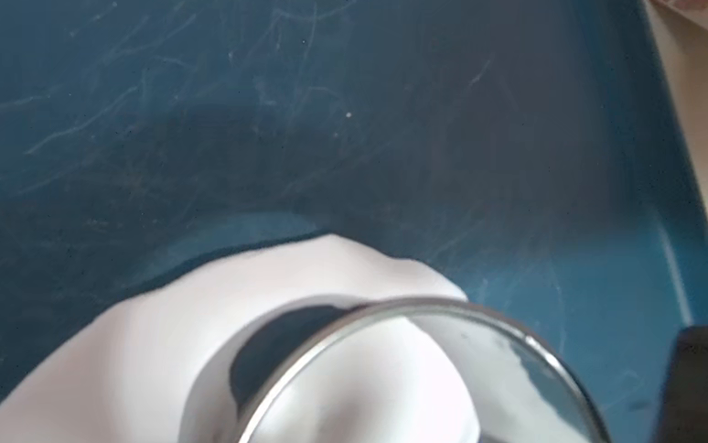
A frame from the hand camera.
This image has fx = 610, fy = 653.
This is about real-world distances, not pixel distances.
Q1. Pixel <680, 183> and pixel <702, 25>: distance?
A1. Close to 5.9 centimetres.

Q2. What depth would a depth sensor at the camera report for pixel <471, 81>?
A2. Somewhere near 19.3 centimetres.

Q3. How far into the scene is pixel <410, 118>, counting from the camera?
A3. I'd estimate 18.1 centimetres.

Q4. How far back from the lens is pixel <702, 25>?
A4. Close to 24.7 centimetres.

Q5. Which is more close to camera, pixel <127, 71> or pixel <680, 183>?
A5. Pixel <127, 71> is closer to the camera.

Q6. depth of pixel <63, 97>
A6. 13.2 centimetres from the camera.

